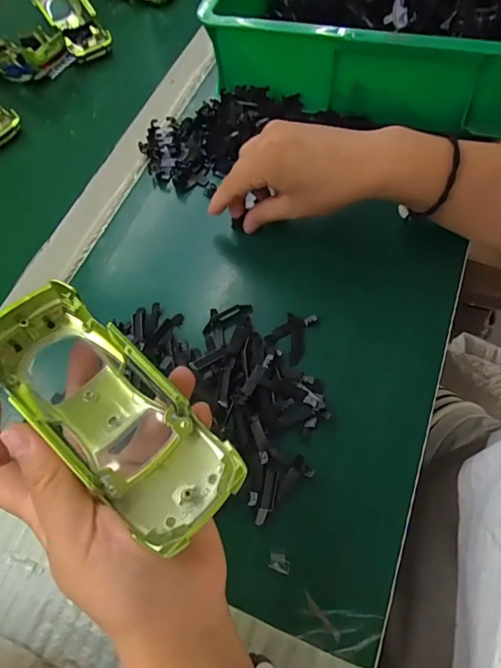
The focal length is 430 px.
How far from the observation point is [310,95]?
0.42m

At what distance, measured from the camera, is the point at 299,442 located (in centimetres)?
28.1

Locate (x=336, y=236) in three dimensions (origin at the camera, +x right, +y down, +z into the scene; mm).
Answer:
(76, -84, 383)

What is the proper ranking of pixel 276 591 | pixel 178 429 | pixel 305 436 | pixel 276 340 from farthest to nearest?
pixel 276 340
pixel 305 436
pixel 276 591
pixel 178 429

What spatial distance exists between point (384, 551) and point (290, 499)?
63 mm

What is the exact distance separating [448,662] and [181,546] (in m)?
0.25

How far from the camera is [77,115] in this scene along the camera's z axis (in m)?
0.53

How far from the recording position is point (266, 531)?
258mm

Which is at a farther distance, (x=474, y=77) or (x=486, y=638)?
(x=474, y=77)

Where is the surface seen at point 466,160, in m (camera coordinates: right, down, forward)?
(0.144, -0.115, 0.295)

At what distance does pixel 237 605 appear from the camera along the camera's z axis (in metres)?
0.24

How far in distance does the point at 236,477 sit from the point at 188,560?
44 millimetres

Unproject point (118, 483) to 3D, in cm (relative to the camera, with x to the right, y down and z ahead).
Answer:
(-5.7, 6.4, 18.2)

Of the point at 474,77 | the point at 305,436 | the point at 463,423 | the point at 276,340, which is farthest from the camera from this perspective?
the point at 463,423

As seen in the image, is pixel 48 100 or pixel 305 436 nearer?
pixel 305 436

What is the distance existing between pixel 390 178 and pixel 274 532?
0.787 ft

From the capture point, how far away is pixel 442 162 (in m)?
0.29

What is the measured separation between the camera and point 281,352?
314 millimetres

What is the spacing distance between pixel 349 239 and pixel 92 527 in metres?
0.30

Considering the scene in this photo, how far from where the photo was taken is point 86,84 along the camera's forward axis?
1.763ft

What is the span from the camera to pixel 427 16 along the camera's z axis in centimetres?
39.9

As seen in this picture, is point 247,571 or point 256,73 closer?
point 247,571

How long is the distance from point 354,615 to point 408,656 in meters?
0.13
